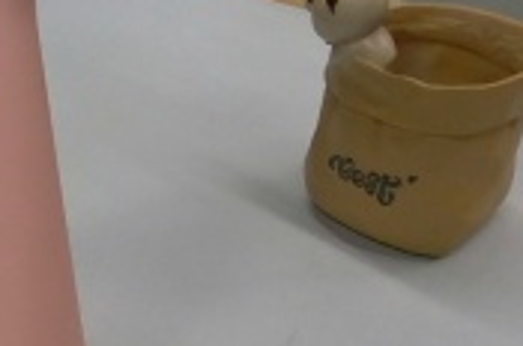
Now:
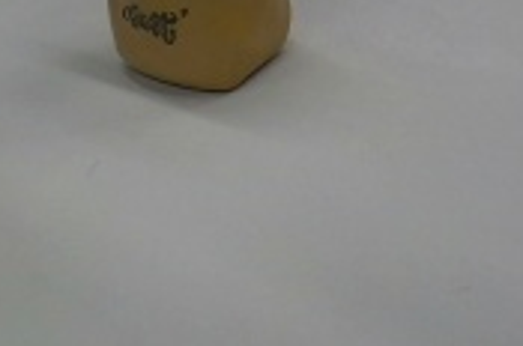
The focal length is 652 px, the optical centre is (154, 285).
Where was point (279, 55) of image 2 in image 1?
[491, 219]
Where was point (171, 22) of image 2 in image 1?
[392, 185]
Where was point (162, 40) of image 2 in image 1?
[376, 199]
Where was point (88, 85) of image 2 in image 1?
[271, 222]
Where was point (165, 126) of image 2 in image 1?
[368, 294]
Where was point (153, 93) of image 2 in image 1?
[348, 246]
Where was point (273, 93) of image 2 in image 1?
[488, 268]
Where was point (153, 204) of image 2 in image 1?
out of view
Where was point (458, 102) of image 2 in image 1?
out of view
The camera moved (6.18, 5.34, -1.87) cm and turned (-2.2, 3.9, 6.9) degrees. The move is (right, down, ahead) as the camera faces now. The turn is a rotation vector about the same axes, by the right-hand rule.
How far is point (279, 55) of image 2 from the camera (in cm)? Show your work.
Same point in image 1: (491, 219)
Lens distortion: small
Without the rotation = (491, 219) rotated by (2.2, -3.9, -6.9) degrees = (427, 160)
Disparity in x = 427 - 279 = 148 px
Pixels from centre = 427 - 154 = 273 px
Depth = (focal length · move right - pixels from centre · move ahead) / disparity = (652 · 6.18 - 273 · (-1.87)) / 148 = (4029.36 - (-510.51)) / 148 = 4539.87 / 148 = 30.7 cm
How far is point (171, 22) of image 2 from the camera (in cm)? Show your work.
Same point in image 1: (392, 185)
Lens distortion: small
Without the rotation = (392, 185) rotated by (2.2, -3.9, -6.9) degrees = (330, 137)
Disparity in x = 330 - 171 = 159 px
Pixels from centre = 330 - 154 = 176 px
Depth = (focal length · move right - pixels from centre · move ahead) / disparity = (652 · 6.18 - 176 · (-1.87)) / 159 = (4029.36 - (-329.12)) / 159 = 4358.48 / 159 = 27.4 cm
